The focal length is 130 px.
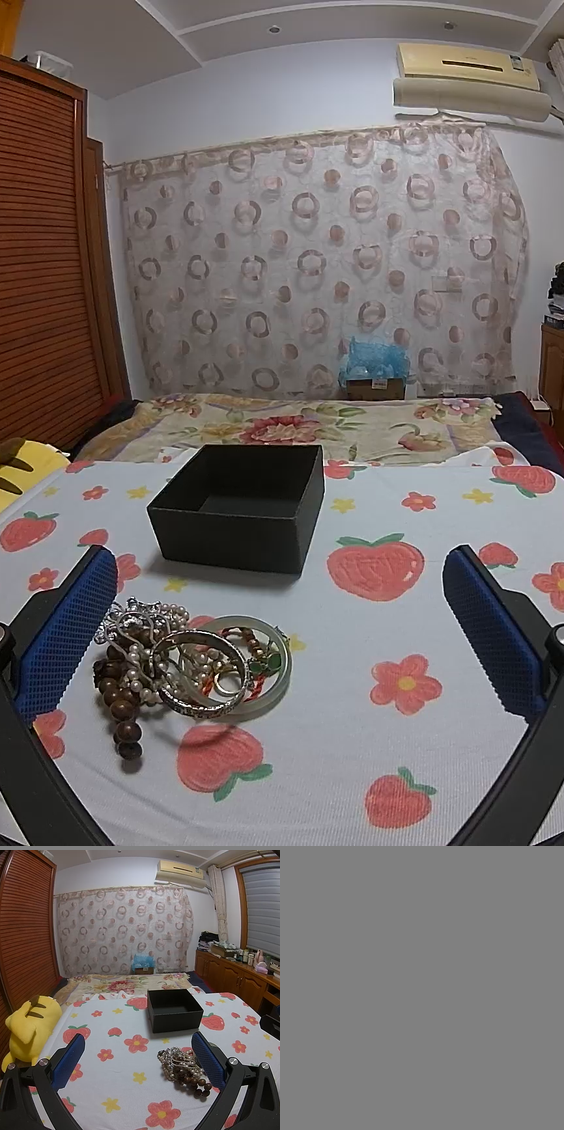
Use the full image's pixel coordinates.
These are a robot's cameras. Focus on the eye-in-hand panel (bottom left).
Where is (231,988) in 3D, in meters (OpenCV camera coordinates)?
(1.152, -0.029, 1.375)

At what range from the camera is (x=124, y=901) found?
1.757 m

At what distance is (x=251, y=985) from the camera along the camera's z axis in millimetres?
1048

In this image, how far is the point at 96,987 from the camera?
4.057ft

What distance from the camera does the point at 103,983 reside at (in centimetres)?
133.9

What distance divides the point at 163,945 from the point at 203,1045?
220.5 centimetres

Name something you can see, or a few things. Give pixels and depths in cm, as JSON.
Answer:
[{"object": "yellow plush toy", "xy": [31, 1024], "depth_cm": 40.7}]

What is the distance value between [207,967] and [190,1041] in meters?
1.980

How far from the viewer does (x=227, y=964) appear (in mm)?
1423

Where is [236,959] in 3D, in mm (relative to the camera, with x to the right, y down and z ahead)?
(1329, -434, 1439)

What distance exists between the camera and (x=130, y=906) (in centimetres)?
180.7

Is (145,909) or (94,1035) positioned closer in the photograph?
(94,1035)

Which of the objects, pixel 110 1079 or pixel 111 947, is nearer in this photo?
pixel 110 1079

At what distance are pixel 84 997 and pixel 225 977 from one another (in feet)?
5.500

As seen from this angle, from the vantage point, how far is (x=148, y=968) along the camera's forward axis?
2.068m

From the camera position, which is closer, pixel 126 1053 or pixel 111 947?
pixel 126 1053

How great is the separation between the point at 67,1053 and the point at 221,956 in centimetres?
196.7

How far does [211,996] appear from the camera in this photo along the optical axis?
1.556 ft
